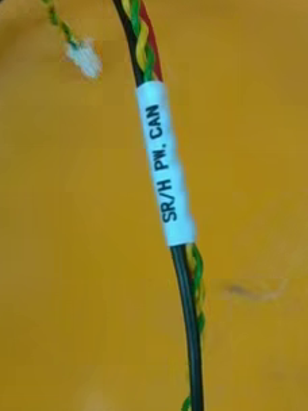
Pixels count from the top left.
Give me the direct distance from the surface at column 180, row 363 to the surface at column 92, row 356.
A string stretched from the surface at column 180, row 363 to the surface at column 92, row 356 would measure 2.7 cm.
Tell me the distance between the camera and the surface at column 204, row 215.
The surface at column 204, row 215 sits 15.0 cm from the camera.
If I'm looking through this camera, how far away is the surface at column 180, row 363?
Along the camera's viewing axis, the surface at column 180, row 363 is 16.1 cm out.
